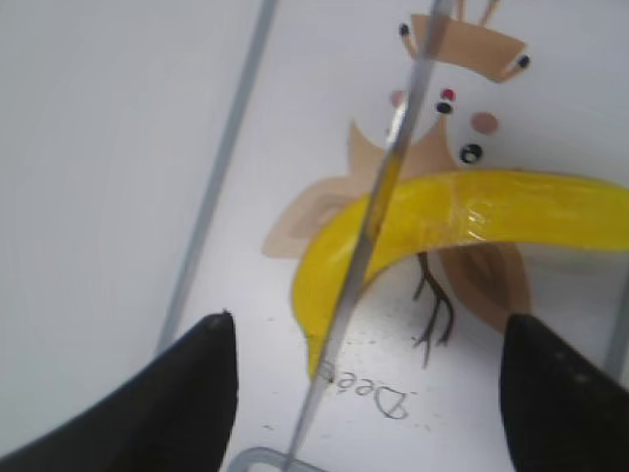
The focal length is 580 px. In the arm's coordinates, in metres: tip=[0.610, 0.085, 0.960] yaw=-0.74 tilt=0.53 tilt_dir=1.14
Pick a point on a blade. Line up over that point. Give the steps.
Blade: at (378, 200)
Going straight down, the gripper lands at: (423, 320)
Gap right in the image ~ -0.018 m
Gap up in the image ~ 0.055 m
Image right, in the arm's axes = (cos(yaw), sin(yaw)) = (cos(-0.74), sin(-0.74)) = (0.738, -0.674)
Image up, in the arm's axes = (-sin(yaw), cos(yaw)) = (0.674, 0.738)
Move = gap right * image right + gap up * image up = -0.018 * (0.738, -0.674) + 0.055 * (0.674, 0.738) = (0.024, 0.053) m
Target = tip + move = (0.610, 0.085) + (0.024, 0.053) = (0.634, 0.138) m
Distance to move = sqrt(0.024**2 + 0.053**2) = 0.058 m
Lined up before the move (within 0.02 m)? 0.058 >= 0.02, so no
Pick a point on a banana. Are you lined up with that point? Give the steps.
Banana: at (508, 217)
Going straight down, the gripper lands at: (423, 320)
Gap right in the image ~ 0.039 m
Gap up in the image ~ 0.048 m
Image right, in the arm's axes = (cos(yaw), sin(yaw)) = (cos(-0.74), sin(-0.74)) = (0.738, -0.674)
Image up, in the arm's axes = (-sin(yaw), cos(yaw)) = (0.674, 0.738)
Move = gap right * image right + gap up * image up = 0.039 * (0.738, -0.674) + 0.048 * (0.674, 0.738) = (0.061, 0.009) m
Target = tip + move = (0.610, 0.085) + (0.061, 0.009) = (0.671, 0.094) m
Distance to move = sqrt(0.061**2 + 0.009**2) = 0.062 m
Lined up (within 0.02 m)? 0.062 >= 0.02, so no
